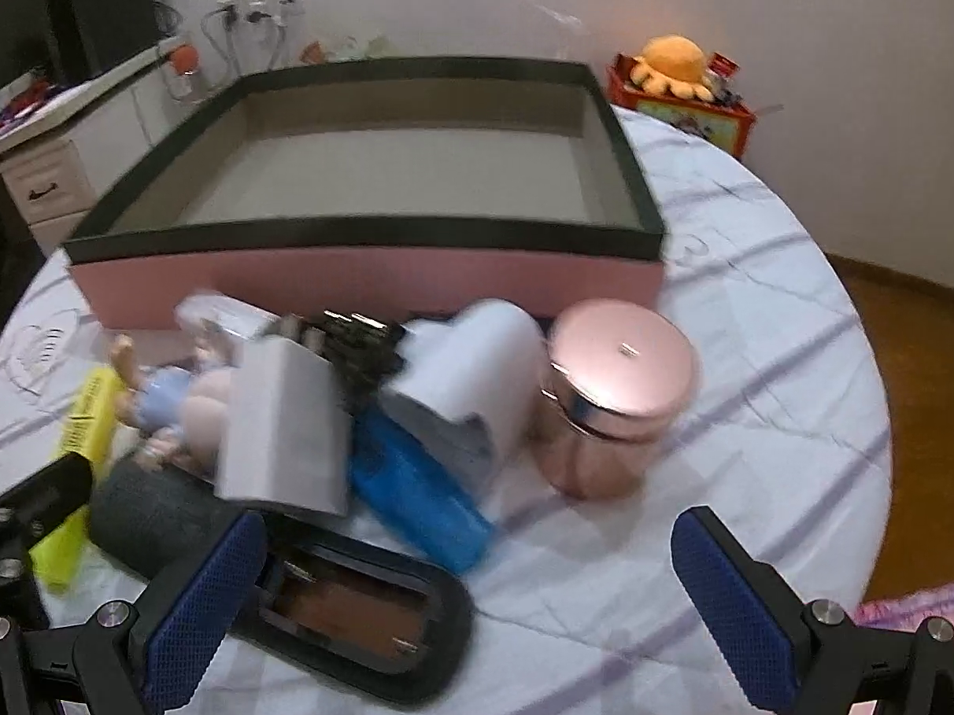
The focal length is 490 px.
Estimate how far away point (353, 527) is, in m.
0.15
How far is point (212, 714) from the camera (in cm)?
10.7
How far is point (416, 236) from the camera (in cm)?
17.0
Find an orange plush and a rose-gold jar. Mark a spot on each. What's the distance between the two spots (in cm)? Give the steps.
Orange plush: pixel (669, 64), depth ≈ 83.5 cm
Rose-gold jar: pixel (621, 376), depth ≈ 13.0 cm
Difference across the image ≈ 78.7 cm
Depth difference = 83.5 - 13.0 = 70.5 cm
Straight-line distance = sqrt(difference across the image^2 + depth difference^2) = sqrt(78.7^2 + 70.5^2) = 105.7 cm
